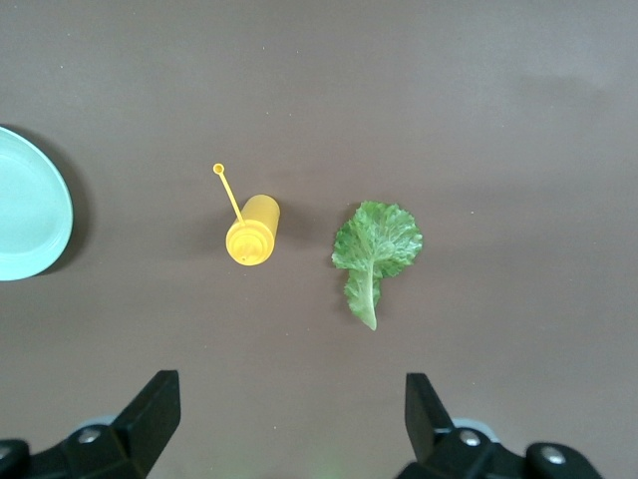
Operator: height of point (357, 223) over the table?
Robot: 2.1cm
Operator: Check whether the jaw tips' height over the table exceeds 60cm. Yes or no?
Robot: No
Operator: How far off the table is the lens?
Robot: 50.6cm
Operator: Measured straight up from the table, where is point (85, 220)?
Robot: 0.0cm
